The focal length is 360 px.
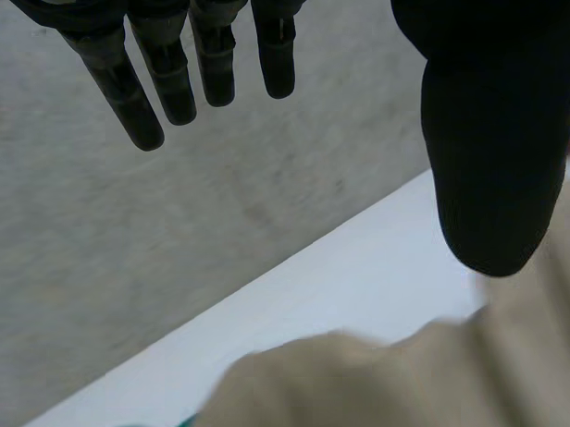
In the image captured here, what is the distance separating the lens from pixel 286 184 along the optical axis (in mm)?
686

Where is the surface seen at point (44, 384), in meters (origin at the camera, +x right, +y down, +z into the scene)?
(-0.362, 0.257, 0.538)

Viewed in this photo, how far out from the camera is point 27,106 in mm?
508

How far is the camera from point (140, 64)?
0.56 m

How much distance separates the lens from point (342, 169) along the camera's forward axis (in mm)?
736

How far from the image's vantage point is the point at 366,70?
745 millimetres

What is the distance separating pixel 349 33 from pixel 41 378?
0.80 metres

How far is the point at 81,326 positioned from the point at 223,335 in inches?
8.96

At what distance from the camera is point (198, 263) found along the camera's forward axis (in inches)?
24.63

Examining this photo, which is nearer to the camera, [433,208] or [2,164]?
[2,164]

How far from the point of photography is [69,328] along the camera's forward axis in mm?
547

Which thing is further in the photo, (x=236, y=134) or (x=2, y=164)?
(x=236, y=134)

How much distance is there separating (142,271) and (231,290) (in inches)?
6.18

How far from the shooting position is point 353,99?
2.415ft

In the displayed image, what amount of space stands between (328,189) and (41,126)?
0.49 metres

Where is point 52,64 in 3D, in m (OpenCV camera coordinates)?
(-0.334, -0.214, 0.517)

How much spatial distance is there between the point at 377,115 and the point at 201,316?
529 mm

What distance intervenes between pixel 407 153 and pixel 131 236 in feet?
1.93

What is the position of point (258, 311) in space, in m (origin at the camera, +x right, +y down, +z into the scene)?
(-0.039, 0.147, 0.541)

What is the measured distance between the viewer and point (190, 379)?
45.2 centimetres
